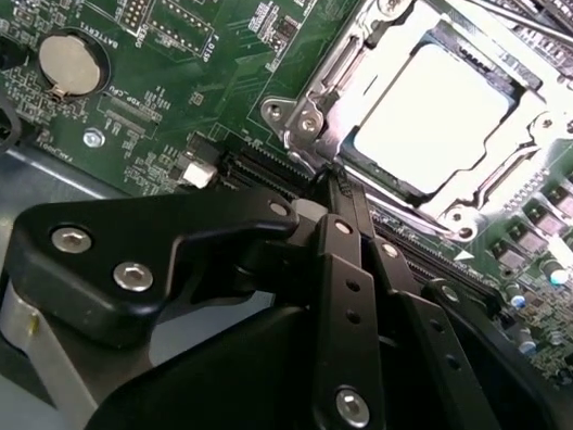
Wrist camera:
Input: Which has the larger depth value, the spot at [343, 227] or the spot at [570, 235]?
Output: The spot at [570, 235]
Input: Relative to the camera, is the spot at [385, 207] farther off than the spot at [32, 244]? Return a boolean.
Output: True
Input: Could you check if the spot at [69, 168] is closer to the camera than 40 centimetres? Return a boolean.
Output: True
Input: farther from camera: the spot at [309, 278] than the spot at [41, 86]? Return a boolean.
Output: False
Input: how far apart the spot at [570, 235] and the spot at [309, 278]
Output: 13.7 centimetres
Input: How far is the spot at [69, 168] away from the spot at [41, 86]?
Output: 3.2 centimetres
